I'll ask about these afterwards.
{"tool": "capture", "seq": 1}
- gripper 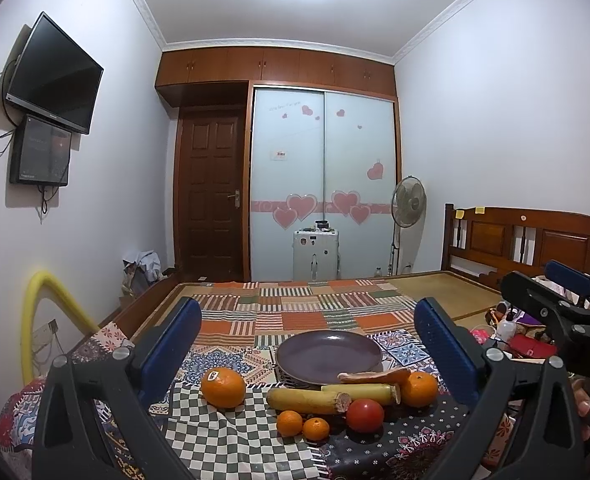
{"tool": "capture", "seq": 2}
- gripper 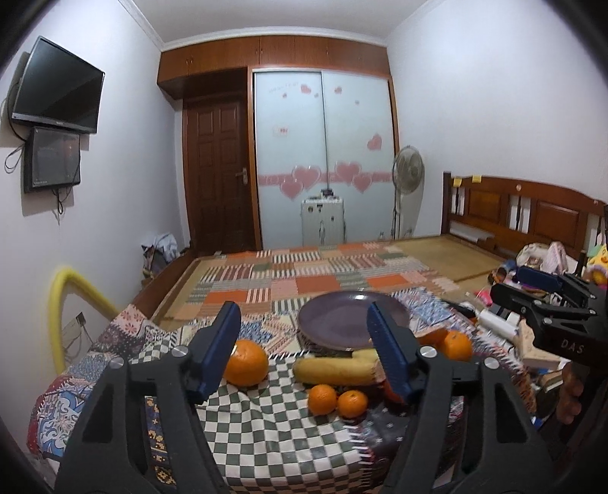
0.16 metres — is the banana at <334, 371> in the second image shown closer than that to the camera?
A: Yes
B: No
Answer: B
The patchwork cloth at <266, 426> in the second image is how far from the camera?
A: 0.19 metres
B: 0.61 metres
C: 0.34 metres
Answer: A
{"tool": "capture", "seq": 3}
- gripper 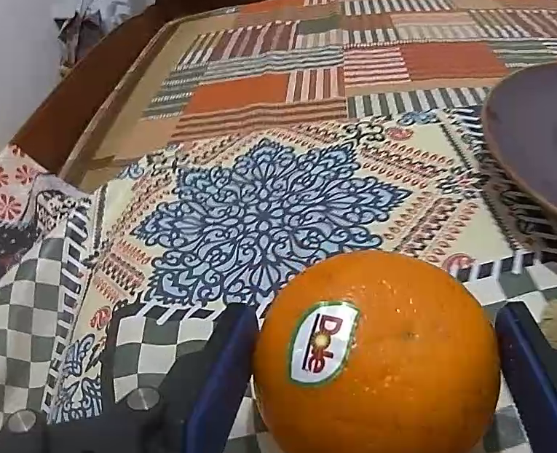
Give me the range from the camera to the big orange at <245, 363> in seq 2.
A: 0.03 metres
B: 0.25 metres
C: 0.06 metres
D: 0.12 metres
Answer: B
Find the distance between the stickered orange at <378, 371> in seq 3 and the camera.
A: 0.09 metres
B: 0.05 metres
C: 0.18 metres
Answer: A
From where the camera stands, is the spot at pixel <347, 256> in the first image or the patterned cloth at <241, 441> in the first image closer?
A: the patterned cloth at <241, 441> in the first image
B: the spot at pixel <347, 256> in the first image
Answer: A
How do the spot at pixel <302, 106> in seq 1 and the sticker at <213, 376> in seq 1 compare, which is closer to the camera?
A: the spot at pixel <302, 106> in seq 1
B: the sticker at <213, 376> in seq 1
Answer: B
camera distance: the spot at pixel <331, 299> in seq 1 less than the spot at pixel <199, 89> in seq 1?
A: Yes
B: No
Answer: A
